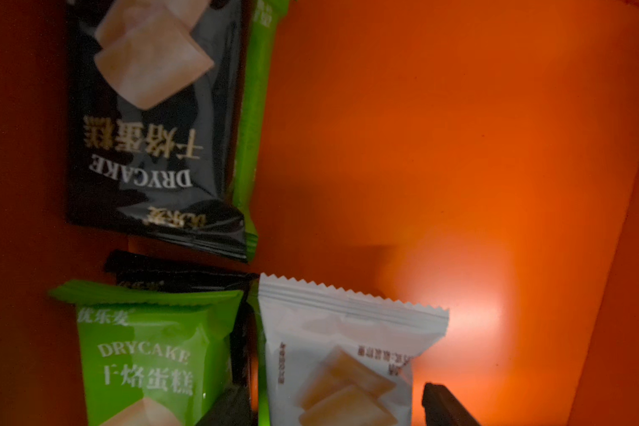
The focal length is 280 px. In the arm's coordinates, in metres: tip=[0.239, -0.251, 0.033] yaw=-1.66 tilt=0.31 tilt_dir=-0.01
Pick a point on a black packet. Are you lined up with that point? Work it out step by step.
Black packet: pixel (150, 116)
Spot straight below the gripper: (330, 357)
Offset right in the image ≈ -0.045 m
Offset up in the image ≈ 0.082 m
Image right, in the arm's axes = (cos(yaw), sin(yaw)) = (cos(-1.66), sin(-1.66)) = (-0.089, -0.996)
Image up, in the arm's axes = (-sin(yaw), cos(yaw)) = (0.996, -0.089)
Move = offset right × image right + offset up × image up = -0.045 × (-0.089, -0.996) + 0.082 × (0.996, -0.089) = (0.086, 0.038) m
Target = tip + move = (0.239, -0.251) + (0.086, 0.038) = (0.325, -0.213) m
Distance to move = √(0.086² + 0.038²) = 0.094 m
Lined up (within 0.02 m)? 0.094 ≥ 0.02, so no
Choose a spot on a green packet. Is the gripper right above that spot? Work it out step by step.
Green packet: pixel (153, 338)
Spot straight below the gripper: (330, 357)
Offset right in the image ≈ -0.049 m
Offset up in the image ≈ 0.026 m
Image right, in the arm's axes = (cos(yaw), sin(yaw)) = (cos(-1.66), sin(-1.66)) = (-0.089, -0.996)
Image up, in the arm's axes = (-sin(yaw), cos(yaw)) = (0.996, -0.089)
Move = offset right × image right + offset up × image up = -0.049 × (-0.089, -0.996) + 0.026 × (0.996, -0.089) = (0.030, 0.046) m
Target = tip + move = (0.239, -0.251) + (0.030, 0.046) = (0.269, -0.205) m
Distance to move = √(0.030² + 0.046²) = 0.055 m
Lined up (within 0.02 m)? 0.055 ≥ 0.02, so no
